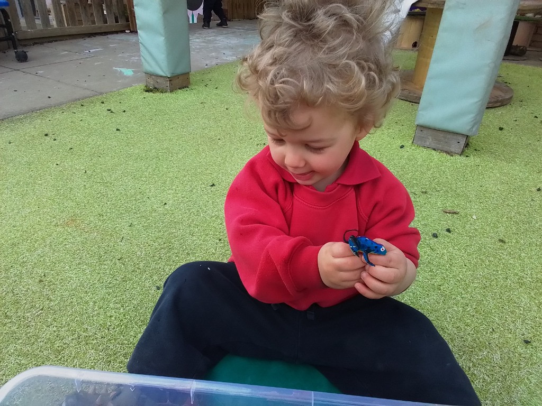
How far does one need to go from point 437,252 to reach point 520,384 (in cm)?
49

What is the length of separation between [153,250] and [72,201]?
1.59ft

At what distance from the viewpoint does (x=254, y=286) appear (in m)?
0.74

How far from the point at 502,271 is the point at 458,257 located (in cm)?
13

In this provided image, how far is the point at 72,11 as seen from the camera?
481cm

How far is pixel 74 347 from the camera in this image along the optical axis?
3.22 ft

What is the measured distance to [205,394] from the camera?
2.20 ft

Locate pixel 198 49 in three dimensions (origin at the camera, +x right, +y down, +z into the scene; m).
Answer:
(-0.80, -1.69, 4.40)

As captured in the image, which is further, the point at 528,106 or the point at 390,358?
the point at 528,106

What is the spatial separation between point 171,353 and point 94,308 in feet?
1.49

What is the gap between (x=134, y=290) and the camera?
1155 mm

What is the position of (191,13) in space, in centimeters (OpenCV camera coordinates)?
(-74, -176, 370)

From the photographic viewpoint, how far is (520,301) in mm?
1152

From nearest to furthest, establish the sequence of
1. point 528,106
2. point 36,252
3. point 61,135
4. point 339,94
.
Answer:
point 339,94, point 36,252, point 61,135, point 528,106

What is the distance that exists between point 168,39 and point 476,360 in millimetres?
2471

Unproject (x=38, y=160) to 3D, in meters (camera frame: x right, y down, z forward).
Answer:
(-1.08, -0.20, 1.85)

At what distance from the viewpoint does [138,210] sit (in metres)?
1.52

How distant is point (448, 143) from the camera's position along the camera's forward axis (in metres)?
2.03

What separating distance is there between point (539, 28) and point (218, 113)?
14.9 feet

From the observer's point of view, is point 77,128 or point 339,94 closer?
point 339,94

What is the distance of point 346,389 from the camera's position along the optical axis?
2.63ft

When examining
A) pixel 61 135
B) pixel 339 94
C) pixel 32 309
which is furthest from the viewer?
pixel 61 135
